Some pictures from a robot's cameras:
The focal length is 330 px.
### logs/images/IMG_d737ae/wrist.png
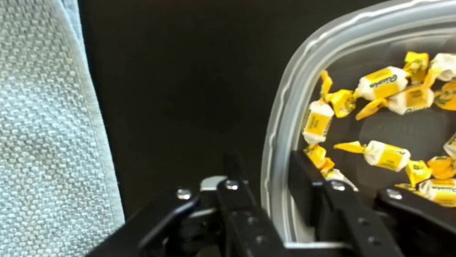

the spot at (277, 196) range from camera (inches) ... 7.0
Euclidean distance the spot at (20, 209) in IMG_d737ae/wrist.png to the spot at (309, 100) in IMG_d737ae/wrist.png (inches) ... 7.6
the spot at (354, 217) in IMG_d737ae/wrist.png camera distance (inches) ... 4.0
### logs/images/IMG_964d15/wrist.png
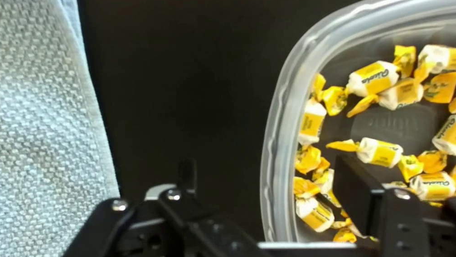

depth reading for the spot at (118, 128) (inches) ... 7.7
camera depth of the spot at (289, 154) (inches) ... 6.8
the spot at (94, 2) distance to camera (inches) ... 7.0
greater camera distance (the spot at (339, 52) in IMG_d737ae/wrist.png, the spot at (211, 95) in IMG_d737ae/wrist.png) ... spot at (211, 95) in IMG_d737ae/wrist.png
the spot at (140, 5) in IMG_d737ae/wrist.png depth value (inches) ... 7.4
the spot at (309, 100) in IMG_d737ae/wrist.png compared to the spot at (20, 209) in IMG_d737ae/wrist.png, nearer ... spot at (309, 100) in IMG_d737ae/wrist.png
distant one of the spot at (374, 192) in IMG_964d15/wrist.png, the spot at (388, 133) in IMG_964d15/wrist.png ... spot at (388, 133) in IMG_964d15/wrist.png
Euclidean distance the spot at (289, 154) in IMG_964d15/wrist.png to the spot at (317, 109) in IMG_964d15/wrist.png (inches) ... 1.3
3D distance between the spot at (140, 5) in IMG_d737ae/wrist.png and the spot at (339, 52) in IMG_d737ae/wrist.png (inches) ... 4.3
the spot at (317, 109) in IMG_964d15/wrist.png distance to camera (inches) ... 7.4
